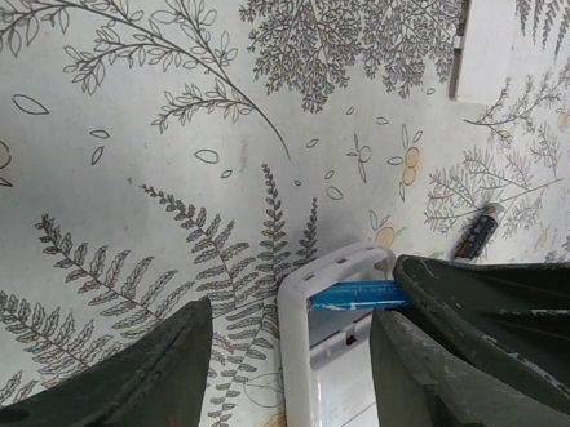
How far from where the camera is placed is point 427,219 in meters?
0.256

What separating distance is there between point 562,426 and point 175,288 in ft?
0.403

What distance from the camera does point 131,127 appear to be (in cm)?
15.0

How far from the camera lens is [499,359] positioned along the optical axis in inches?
6.32

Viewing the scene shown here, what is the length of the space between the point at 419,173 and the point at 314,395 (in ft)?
0.349

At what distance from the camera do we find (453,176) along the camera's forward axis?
263mm

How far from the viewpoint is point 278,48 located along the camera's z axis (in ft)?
0.581

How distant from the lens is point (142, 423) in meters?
0.081

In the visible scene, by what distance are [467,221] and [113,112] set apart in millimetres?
196

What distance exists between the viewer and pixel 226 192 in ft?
0.576

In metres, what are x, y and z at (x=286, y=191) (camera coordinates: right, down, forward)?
(0.001, -0.007, 0.193)

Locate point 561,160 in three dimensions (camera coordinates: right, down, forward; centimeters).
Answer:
(17.5, -3.3, 34.8)

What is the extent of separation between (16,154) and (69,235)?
2.4 cm

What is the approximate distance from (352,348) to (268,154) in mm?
82

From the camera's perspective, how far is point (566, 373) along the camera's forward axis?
0.521ft

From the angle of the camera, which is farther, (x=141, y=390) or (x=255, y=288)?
(x=255, y=288)

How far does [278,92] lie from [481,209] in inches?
6.19

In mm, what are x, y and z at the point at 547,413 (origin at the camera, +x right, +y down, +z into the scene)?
(38, 29, 77)

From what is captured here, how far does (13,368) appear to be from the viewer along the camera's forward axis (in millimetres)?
142

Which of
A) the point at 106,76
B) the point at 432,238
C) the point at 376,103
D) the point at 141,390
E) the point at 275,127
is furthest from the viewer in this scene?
the point at 432,238

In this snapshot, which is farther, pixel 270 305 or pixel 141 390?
pixel 270 305

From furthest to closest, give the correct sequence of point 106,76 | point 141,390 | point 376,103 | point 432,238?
point 432,238, point 376,103, point 106,76, point 141,390

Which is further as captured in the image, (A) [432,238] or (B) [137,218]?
(A) [432,238]
